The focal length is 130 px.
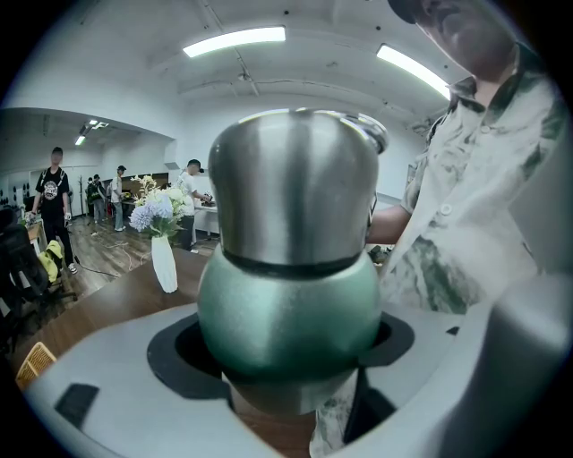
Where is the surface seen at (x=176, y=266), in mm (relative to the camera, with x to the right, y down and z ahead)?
(-532, 172, 546)

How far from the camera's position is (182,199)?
37.4 centimetres

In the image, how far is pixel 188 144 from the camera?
2.31m

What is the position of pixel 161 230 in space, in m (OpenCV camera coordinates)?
(-0.390, -0.002, 0.337)

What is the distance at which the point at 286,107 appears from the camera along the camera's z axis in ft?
6.76

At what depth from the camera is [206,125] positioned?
2.19 m

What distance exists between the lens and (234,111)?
210.0 centimetres

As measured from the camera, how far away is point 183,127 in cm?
217.1

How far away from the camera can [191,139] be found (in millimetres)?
2274

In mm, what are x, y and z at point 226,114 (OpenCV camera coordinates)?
(-1218, -2385, 2123)

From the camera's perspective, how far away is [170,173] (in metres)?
2.55

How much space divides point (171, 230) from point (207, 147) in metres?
2.93

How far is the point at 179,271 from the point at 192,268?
64mm

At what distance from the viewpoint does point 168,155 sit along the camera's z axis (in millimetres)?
2258
